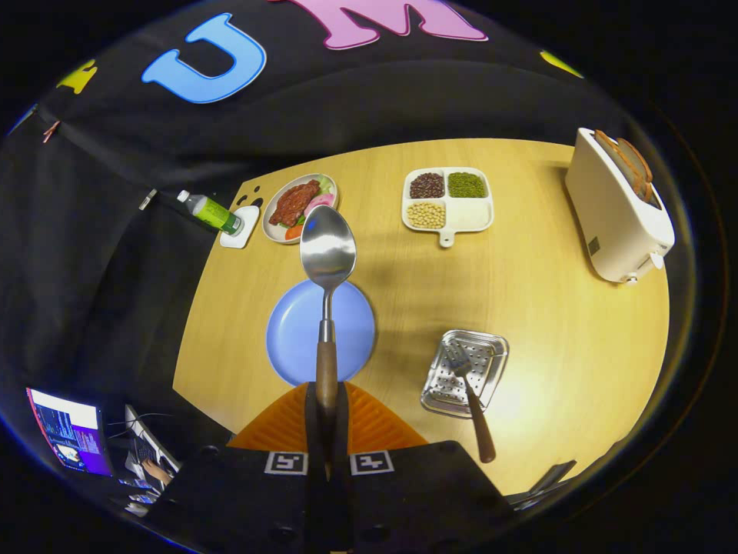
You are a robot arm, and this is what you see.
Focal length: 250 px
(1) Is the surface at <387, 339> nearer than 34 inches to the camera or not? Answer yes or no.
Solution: yes
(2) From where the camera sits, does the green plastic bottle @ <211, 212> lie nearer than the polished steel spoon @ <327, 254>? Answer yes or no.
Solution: no
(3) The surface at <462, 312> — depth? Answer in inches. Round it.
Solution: approximately 13 inches
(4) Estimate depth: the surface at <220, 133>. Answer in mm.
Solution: approximately 514 millimetres
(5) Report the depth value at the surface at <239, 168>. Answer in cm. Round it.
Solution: approximately 68 centimetres
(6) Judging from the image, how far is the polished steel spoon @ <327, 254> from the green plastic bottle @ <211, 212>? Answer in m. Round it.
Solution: approximately 0.54 metres
